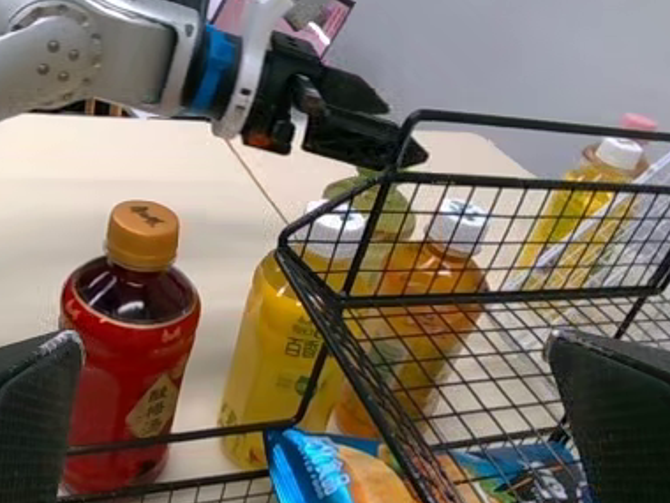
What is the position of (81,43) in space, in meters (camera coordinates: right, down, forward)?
(-0.117, -0.096, 0.313)

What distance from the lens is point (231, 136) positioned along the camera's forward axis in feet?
1.264

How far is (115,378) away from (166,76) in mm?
155

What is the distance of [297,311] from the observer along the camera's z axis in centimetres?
33.1

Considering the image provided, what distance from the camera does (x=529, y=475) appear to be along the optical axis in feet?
1.132

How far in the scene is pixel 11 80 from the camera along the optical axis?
303 millimetres

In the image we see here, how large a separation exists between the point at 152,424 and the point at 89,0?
20.3 cm

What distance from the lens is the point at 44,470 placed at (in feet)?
0.259

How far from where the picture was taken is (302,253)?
314 mm

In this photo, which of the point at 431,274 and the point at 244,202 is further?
the point at 244,202

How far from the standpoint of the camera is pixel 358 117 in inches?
15.32

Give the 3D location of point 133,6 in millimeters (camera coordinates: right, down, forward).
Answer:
(-98, -118, 330)

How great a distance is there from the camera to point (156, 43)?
1.099 ft

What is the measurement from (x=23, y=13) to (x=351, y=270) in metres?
0.182

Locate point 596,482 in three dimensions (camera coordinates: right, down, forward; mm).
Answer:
(34, 30, 92)

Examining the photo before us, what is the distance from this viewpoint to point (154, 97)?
0.353m

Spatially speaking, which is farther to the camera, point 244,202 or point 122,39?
point 244,202

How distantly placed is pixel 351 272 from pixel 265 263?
7.0 centimetres

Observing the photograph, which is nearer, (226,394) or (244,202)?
(226,394)

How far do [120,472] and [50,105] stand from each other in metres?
0.185
